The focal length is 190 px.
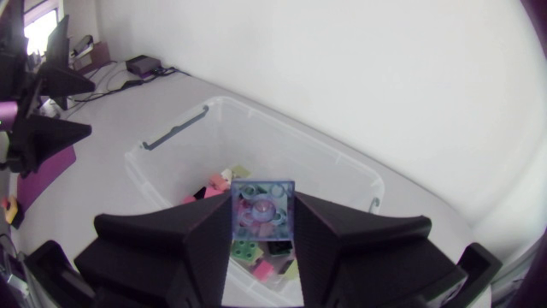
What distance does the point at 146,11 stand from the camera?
2.306 ft

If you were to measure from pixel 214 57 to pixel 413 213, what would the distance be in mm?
793

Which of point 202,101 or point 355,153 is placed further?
point 202,101

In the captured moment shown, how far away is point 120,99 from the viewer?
0.60 metres

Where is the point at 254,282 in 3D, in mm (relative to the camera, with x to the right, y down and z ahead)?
(-9, 105, 120)

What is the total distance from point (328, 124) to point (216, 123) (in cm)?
34.6

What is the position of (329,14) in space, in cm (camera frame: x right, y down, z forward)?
(14.9, -30.4, 36.3)

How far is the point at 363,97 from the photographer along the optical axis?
0.43 m

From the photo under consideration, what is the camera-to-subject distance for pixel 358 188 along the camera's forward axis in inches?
9.05

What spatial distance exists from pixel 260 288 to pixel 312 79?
487mm

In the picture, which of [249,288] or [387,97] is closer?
[249,288]

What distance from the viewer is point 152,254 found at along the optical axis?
0.125 ft

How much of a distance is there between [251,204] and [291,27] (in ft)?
1.57

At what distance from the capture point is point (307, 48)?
0.45 metres

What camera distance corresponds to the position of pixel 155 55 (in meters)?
0.85

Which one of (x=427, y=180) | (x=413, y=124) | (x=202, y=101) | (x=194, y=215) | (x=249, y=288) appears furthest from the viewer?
(x=202, y=101)

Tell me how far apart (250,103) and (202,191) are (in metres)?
0.38

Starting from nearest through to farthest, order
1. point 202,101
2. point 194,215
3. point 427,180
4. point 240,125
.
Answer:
point 194,215, point 240,125, point 427,180, point 202,101

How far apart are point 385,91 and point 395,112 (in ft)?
0.20

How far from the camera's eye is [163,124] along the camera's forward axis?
51.3 cm

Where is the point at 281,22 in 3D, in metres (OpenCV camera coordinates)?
(0.042, -0.321, 0.442)

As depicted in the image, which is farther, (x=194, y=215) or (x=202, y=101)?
(x=202, y=101)

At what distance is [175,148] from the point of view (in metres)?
0.27
